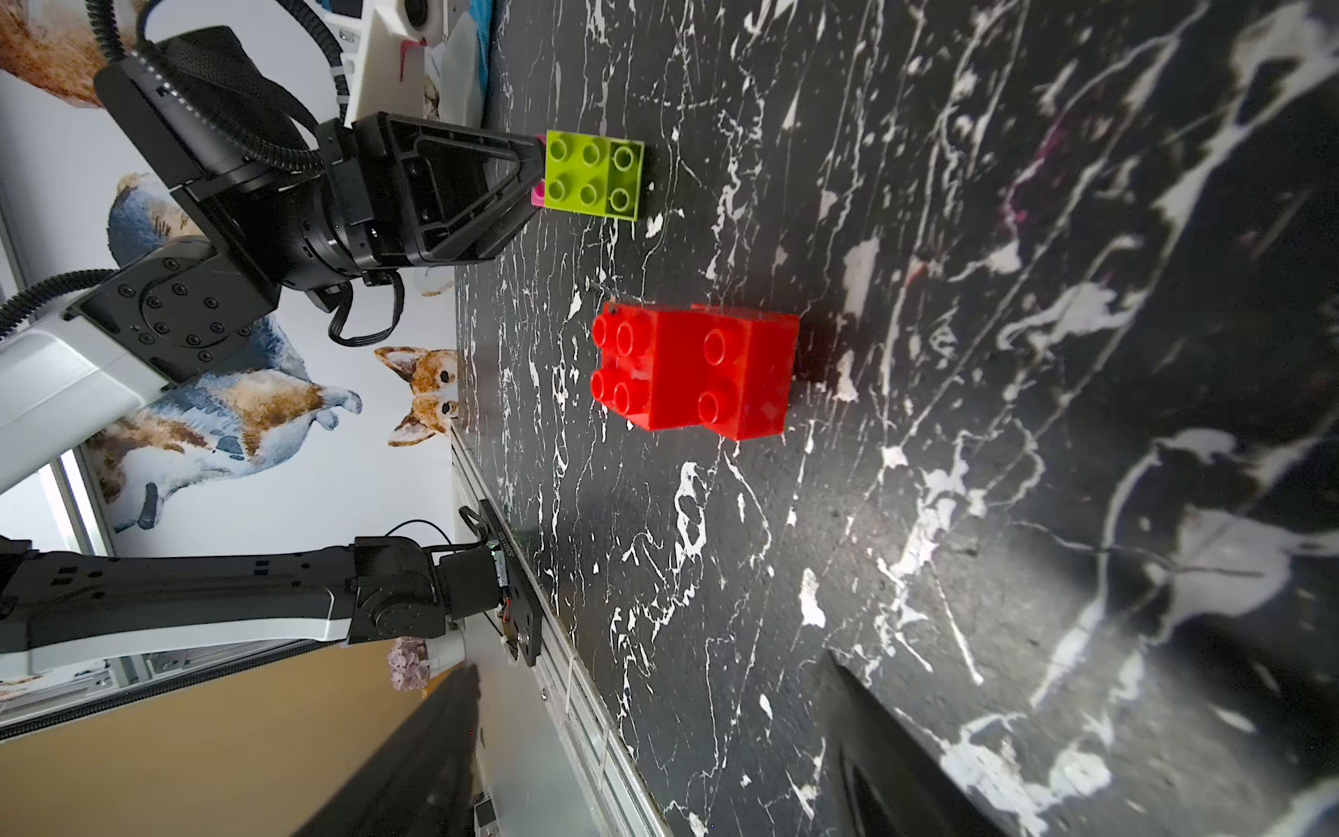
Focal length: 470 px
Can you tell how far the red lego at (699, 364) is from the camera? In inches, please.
I'd say 5.3 in.
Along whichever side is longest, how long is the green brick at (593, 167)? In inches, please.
I'd put the green brick at (593, 167) at 1.8 in.
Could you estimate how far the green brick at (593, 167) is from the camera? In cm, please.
It's about 21.6 cm away.
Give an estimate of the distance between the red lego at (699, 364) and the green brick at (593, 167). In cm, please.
About 13.2 cm.
